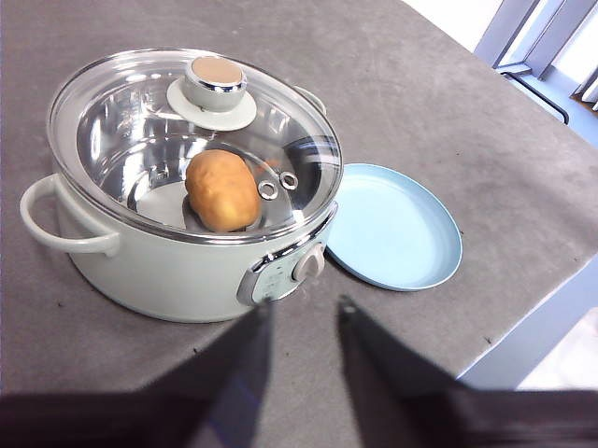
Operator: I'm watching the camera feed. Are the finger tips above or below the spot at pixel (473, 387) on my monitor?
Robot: Above
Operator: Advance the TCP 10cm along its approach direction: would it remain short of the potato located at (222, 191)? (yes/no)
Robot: Yes
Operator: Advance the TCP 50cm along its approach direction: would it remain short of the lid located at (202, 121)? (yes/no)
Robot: No
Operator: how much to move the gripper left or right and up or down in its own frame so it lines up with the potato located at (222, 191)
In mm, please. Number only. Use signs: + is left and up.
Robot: (72, -31)
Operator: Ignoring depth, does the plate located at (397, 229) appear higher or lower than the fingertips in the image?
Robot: Higher
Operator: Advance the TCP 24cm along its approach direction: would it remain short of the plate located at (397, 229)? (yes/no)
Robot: Yes
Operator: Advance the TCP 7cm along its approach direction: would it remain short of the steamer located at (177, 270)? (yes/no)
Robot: Yes
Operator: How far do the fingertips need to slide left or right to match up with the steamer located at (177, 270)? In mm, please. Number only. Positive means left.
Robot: 93
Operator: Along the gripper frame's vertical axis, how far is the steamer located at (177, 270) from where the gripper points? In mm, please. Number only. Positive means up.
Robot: -67
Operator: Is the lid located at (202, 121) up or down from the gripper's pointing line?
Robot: up
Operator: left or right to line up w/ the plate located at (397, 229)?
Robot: right
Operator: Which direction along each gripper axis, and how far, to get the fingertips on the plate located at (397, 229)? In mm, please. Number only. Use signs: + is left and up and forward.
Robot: (-118, -124, 393)
